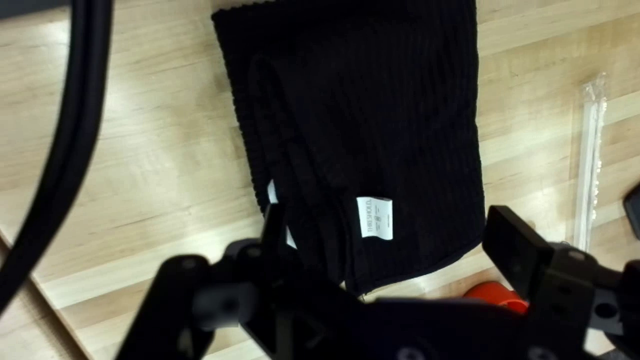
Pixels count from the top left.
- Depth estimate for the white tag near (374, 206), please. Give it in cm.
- The depth is 29.0 centimeters.
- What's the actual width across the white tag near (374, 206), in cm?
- Best guess: 2.7 centimeters.
